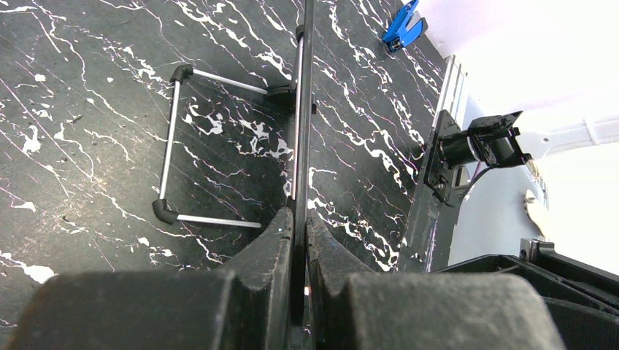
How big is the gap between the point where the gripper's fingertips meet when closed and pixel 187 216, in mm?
180

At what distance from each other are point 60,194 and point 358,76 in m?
0.418

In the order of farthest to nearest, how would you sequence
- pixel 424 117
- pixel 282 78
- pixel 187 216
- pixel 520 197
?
pixel 520 197 → pixel 424 117 → pixel 282 78 → pixel 187 216

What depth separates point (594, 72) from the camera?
0.658m

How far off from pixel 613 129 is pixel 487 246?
1.045 feet

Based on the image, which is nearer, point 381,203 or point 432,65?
point 381,203

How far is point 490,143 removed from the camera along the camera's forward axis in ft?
1.664

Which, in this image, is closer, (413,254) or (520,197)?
(413,254)

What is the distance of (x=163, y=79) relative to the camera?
30.8 cm

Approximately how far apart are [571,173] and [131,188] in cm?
119.1

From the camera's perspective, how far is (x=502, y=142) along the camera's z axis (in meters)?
0.493

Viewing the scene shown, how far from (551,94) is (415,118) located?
0.412 m

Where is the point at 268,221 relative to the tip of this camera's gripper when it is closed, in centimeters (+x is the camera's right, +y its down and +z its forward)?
(-3.6, 3.0, 19.8)

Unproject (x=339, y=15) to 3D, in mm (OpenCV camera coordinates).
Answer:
(57, -264, 509)

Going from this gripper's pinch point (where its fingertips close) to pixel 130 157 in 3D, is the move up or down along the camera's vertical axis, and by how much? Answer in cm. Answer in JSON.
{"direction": "up", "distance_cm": 3.6}

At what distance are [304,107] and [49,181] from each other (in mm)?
216

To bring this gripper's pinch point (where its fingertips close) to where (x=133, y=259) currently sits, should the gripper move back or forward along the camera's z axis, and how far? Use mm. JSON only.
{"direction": "forward", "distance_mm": 109}

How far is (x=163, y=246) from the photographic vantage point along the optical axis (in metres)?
0.275

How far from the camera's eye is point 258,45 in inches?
15.44

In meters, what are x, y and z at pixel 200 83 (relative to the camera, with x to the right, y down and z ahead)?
(-0.109, -0.100, 0.332)

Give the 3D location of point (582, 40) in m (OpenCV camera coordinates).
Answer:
(0.556, -0.275, 0.622)

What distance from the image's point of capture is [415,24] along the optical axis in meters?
0.611

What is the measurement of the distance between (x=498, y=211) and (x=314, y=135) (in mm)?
542

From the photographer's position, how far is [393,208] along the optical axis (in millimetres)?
482

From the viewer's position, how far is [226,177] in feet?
1.073

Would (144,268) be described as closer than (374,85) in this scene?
Yes

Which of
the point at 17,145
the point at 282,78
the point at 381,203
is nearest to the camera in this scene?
the point at 17,145
